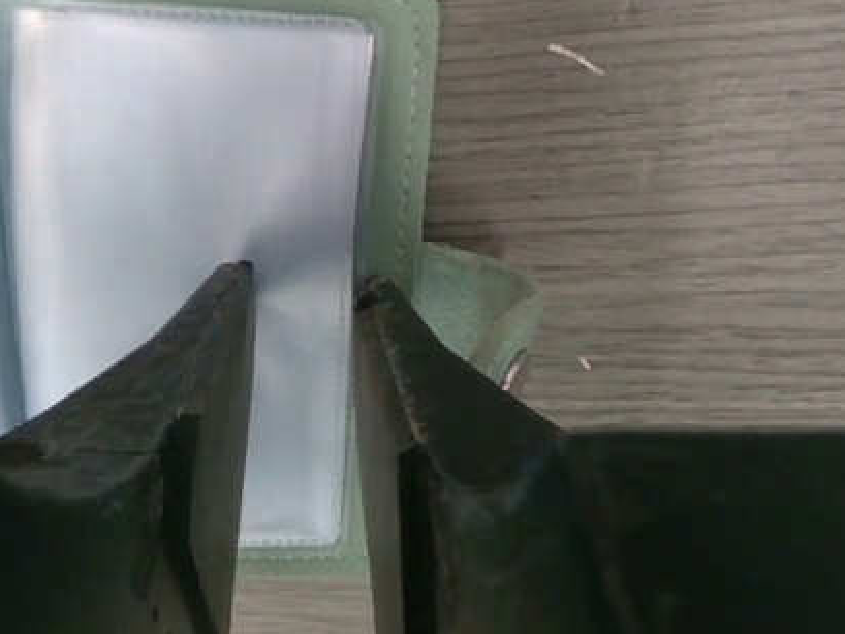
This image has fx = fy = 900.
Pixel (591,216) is 0.000m above the table.
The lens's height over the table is 0.145m.
